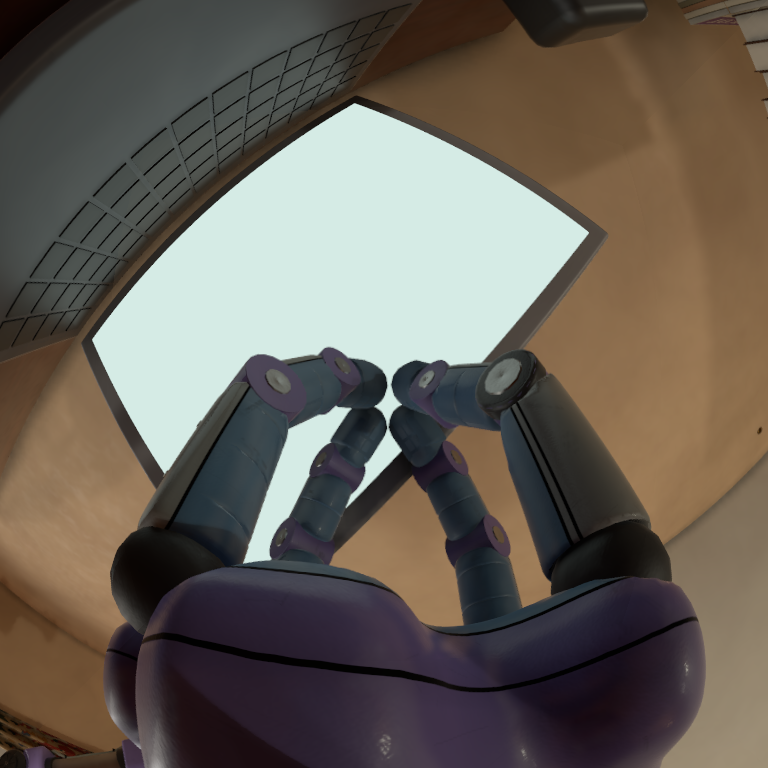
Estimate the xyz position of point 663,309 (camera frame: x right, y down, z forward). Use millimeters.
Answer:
(495, -132, 479)

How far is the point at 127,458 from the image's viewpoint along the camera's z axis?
52.1 cm

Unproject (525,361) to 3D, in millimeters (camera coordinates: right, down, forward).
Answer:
(39, -6, 92)

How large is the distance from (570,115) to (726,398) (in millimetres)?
797

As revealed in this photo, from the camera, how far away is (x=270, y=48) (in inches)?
4.16

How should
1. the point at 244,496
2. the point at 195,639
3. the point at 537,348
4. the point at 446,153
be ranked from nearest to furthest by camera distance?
the point at 195,639 → the point at 244,496 → the point at 446,153 → the point at 537,348

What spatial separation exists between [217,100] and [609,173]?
19.96 inches

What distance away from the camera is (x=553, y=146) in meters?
0.357

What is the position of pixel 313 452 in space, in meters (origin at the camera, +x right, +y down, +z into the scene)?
(-0.038, 0.036, 0.183)

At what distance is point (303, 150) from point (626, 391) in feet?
2.090

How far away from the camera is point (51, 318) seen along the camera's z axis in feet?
0.482

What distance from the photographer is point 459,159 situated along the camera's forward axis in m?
0.224

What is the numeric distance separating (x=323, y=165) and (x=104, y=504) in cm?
79.1

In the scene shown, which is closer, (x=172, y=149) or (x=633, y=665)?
(x=633, y=665)

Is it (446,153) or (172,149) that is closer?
(172,149)

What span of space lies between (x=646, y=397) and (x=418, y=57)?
685 millimetres

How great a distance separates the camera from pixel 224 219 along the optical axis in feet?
0.754

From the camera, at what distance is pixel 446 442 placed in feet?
0.537

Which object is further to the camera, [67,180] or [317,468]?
[317,468]

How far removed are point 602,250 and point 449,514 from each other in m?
0.482

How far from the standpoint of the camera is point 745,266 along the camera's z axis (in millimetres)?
444

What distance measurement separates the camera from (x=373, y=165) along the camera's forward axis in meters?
0.228

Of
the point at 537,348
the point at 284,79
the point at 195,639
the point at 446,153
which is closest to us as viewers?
the point at 195,639
